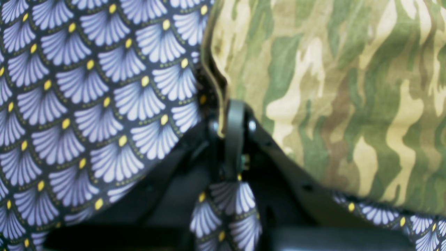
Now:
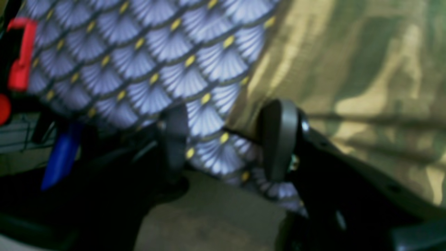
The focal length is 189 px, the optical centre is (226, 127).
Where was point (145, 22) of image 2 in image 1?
out of view
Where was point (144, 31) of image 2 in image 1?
out of view
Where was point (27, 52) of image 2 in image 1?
out of view
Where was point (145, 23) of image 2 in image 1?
out of view
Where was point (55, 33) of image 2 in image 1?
out of view
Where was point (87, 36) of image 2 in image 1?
out of view
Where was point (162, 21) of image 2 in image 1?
out of view
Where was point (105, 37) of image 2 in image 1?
out of view
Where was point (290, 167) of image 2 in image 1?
on the gripper
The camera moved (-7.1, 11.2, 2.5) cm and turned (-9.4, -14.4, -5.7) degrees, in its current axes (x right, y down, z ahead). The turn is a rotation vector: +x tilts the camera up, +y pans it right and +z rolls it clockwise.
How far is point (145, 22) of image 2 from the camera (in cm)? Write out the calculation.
Match in image 1: out of view, so can't triangulate
Depth: about 12.9 cm
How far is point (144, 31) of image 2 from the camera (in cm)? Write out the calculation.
Match in image 1: out of view, so can't triangulate
Depth: about 13.0 cm
